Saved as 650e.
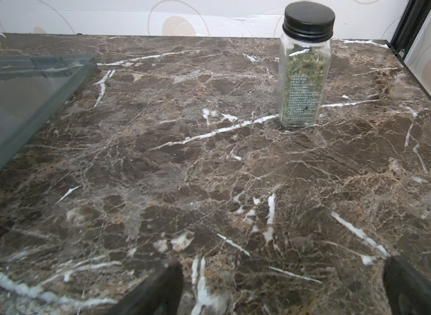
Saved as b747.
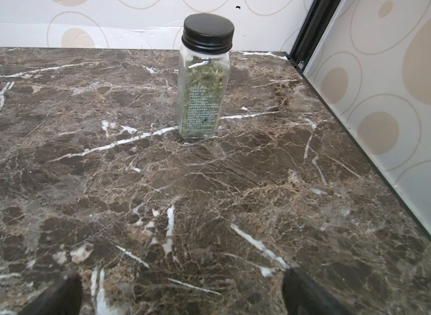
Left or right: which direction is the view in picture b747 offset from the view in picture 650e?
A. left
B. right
B
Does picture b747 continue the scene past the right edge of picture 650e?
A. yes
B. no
A
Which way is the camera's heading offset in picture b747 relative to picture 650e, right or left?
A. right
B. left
A
